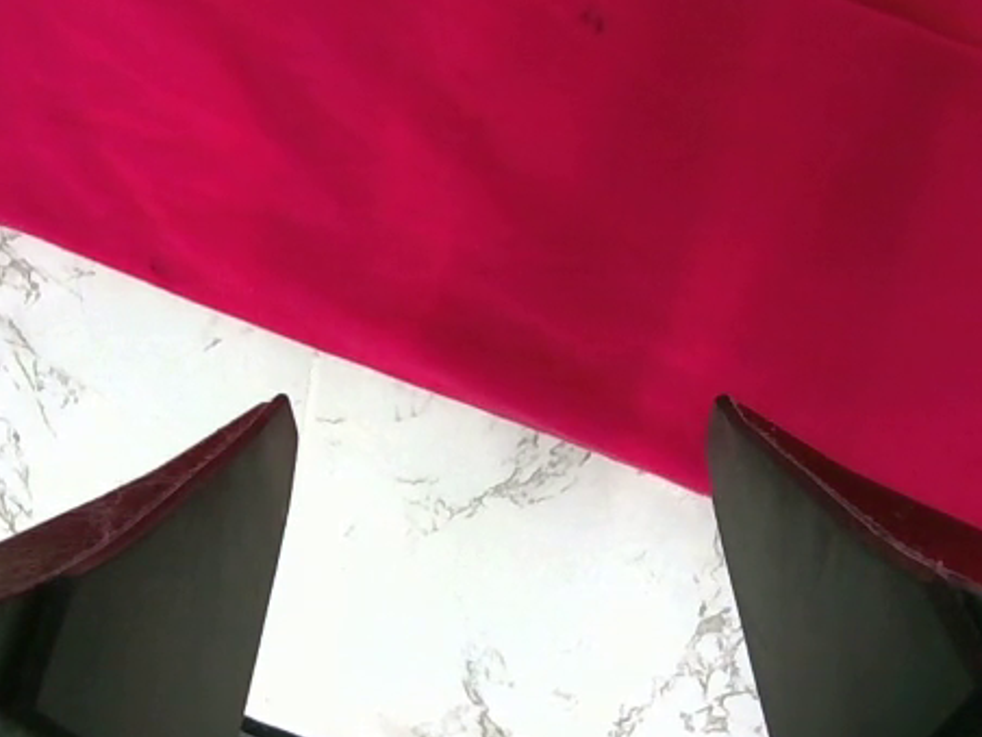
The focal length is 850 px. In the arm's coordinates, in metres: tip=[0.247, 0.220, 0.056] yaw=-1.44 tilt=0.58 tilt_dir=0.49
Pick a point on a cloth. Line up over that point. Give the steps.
Cloth: pixel (596, 109)
Spot straight below the gripper: (542, 340)
Offset right in the picture ≈ 0.011 m
Offset up in the picture ≈ 0.050 m
Picture right, in the arm's axes = (cos(yaw), sin(yaw)) = (cos(-1.44), sin(-1.44)) = (0.130, -0.991)
Picture up, in the arm's axes = (-sin(yaw), cos(yaw)) = (0.991, 0.130)
Move = offset right × picture right + offset up × picture up = 0.011 × (0.130, -0.991) + 0.050 × (0.991, 0.130) = (0.051, -0.004) m
Target = tip + move = (0.247, 0.220) + (0.051, -0.004) = (0.298, 0.216) m
Length of the move = √(0.051² + (-0.004)²) = 0.051 m
Already lined up (within 0.02 m)? 0.051 ≥ 0.02, so no
